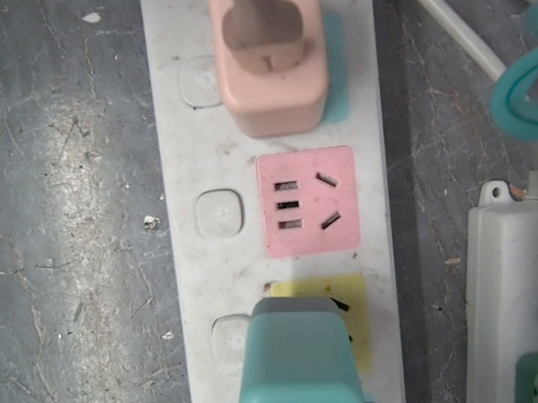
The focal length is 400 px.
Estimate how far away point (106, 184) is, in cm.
16.6
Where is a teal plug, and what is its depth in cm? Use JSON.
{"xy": [300, 392], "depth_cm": 8.0}
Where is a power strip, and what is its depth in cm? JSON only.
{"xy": [245, 254], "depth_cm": 14.1}
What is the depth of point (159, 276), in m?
0.170
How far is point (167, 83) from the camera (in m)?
0.136
